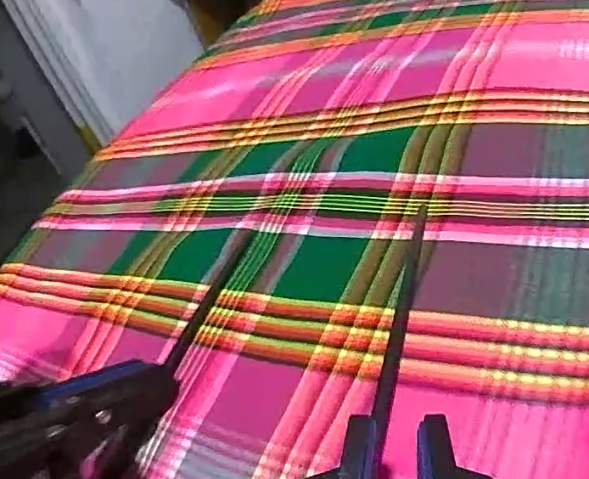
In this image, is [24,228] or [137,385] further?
[24,228]

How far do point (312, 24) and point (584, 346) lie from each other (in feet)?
1.39

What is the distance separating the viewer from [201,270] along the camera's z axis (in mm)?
256

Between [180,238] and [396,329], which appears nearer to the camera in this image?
[396,329]

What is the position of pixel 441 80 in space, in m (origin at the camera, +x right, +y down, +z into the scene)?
(0.083, -0.096, 0.291)

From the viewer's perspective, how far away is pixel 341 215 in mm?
242

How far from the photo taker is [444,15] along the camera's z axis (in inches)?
15.18

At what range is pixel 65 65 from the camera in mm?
1195

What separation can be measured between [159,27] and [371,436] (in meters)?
1.40

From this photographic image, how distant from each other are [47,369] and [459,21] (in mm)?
364

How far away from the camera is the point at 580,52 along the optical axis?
0.27m

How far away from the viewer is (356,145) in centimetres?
27.2

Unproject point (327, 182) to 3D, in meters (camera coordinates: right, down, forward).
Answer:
(0.016, -0.029, 0.261)

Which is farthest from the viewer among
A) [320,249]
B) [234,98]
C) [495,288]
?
[234,98]

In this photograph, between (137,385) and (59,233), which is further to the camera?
(59,233)

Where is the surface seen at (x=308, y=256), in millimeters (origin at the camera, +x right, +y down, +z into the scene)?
(6, 8, 231)

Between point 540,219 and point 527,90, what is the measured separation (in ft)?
0.32

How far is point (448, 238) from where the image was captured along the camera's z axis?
8.05 inches

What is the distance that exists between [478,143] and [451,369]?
0.401 ft

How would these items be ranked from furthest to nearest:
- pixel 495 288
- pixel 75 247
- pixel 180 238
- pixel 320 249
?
pixel 75 247, pixel 180 238, pixel 320 249, pixel 495 288

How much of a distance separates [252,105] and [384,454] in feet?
0.93

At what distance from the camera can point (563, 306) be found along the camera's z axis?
159mm

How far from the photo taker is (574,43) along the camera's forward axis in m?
0.28
